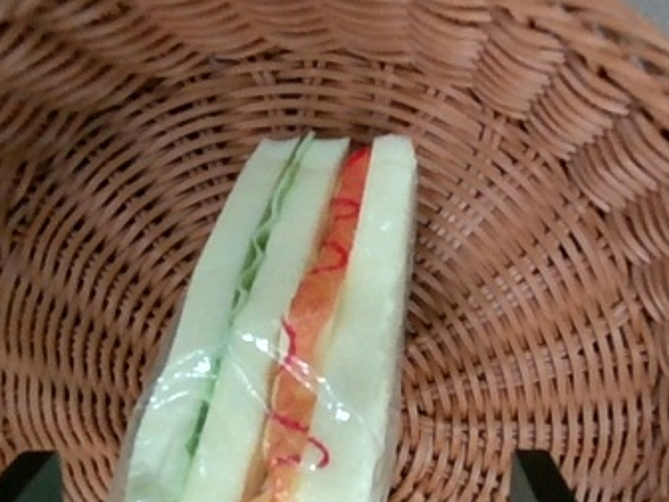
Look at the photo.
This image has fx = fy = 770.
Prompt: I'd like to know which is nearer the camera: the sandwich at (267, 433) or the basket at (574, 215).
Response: the sandwich

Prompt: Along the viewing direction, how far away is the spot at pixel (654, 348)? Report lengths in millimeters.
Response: 224 mm

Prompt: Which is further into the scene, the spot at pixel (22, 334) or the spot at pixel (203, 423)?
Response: the spot at pixel (22, 334)

